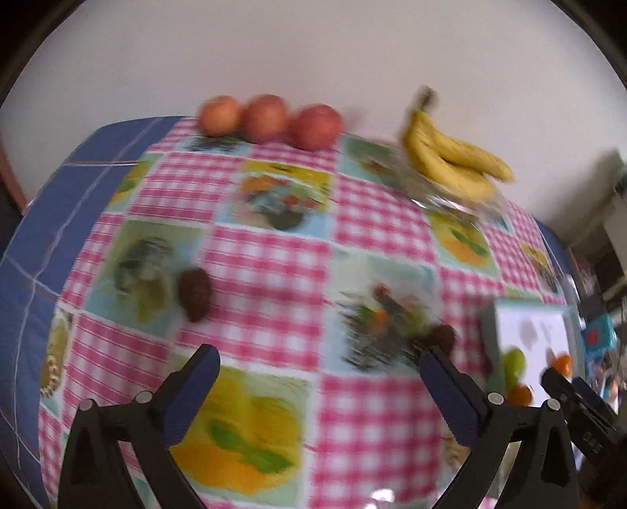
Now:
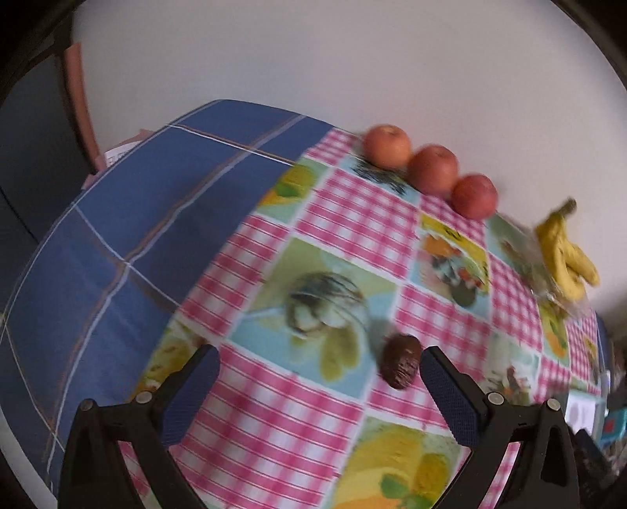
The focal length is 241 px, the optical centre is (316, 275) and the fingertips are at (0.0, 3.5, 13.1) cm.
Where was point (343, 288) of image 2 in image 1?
[156, 247]
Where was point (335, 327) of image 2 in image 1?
[149, 280]
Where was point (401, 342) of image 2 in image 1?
[187, 278]
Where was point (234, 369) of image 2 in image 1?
[86, 330]
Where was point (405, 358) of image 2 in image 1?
[191, 292]
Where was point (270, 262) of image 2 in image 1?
[109, 244]
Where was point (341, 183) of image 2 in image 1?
[170, 163]
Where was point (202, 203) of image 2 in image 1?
[74, 219]
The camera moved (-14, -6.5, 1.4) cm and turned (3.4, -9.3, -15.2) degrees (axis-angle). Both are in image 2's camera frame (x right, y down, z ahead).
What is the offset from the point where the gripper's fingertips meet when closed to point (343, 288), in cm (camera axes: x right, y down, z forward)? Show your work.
Match in image 1: (156, 247)
Lens distortion: too large to triangulate
Estimated depth ≈ 21.4 cm
Right of the camera = (x − centre x) × depth ÷ focal length = (343 − 316) × 21.4 ÷ 241 = 2.4 cm
Down from the camera = (y − centre y) × depth ÷ focal length = (288 − 275) × 21.4 ÷ 241 = 1.2 cm
Offset = (right, down, depth) − fingertips = (2.4, 1.2, 21.4) − (0.0, 3.5, 13.1) = (2.4, -2.3, 8.3) cm
Would closing now pinch that exact spot? no
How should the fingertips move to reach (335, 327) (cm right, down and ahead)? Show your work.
Match in image 1: (149, 280)
Lens distortion: too large to triangulate
Estimated depth ≈ 19.6 cm
Right of the camera ≈ 1.5 cm
Down from the camera ≈ 4.4 cm
Offset = (right, down, depth) − fingertips = (1.5, 4.4, 19.6) − (0.0, 3.5, 13.1) = (1.5, 0.9, 6.5) cm
Would closing now pinch that exact spot? no
